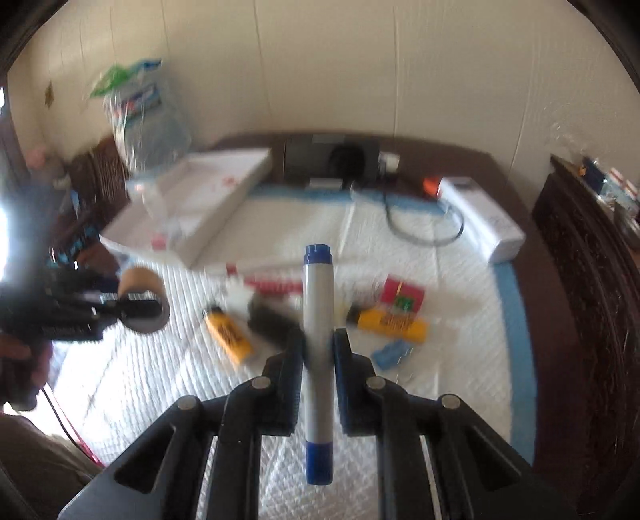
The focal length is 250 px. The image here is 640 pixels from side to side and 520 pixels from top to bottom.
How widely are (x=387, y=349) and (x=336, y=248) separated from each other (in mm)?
142

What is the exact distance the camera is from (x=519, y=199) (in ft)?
1.190

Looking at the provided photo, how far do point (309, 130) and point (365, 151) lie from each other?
40.8cm

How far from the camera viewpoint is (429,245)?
29.3 cm

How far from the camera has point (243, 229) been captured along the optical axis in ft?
1.121

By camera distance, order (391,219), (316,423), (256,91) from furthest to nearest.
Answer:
1. (256,91)
2. (391,219)
3. (316,423)

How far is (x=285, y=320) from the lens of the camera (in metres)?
0.217

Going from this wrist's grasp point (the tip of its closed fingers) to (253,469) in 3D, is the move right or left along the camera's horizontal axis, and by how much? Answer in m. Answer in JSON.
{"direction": "left", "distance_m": 0.016}

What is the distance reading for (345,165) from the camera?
0.373 m

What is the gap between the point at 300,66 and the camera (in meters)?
0.521

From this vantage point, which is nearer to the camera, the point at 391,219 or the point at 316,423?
the point at 316,423

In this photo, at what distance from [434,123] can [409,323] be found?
24.04 inches

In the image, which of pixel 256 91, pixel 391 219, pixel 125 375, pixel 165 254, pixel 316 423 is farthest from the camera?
pixel 256 91

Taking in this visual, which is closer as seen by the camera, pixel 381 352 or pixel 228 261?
pixel 381 352

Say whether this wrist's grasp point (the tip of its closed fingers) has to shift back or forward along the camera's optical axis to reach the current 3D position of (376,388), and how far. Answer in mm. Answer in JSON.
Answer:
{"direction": "back", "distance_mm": 59}

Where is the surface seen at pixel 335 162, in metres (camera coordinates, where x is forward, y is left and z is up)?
(0.375, -0.027, 0.175)

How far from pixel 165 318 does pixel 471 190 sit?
1.361 ft

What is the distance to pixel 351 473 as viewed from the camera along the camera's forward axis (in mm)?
138

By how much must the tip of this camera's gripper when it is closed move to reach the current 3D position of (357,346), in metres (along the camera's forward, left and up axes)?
(0.085, -0.034, -0.033)

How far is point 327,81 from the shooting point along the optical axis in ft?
1.774

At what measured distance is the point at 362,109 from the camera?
1.903 ft

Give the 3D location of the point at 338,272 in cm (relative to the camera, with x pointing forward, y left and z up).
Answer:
(27.4, -2.2, -0.3)

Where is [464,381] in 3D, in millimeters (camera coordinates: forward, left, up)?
(176, -130, -100)

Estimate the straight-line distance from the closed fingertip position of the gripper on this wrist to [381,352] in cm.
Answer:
9.6

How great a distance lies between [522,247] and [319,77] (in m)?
0.645

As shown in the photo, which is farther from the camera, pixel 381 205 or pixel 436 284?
pixel 381 205

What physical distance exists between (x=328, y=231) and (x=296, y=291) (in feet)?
0.361
